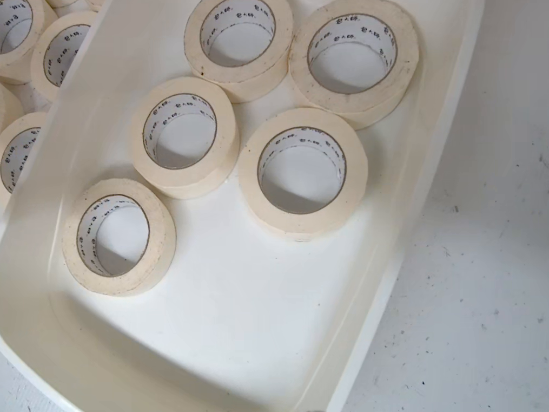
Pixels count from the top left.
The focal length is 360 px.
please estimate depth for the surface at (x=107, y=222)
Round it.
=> Approximately 0.38 m.
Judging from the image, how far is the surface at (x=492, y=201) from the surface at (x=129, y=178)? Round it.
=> Approximately 0.36 m.
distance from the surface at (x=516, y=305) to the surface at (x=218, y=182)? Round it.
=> Approximately 0.28 m.
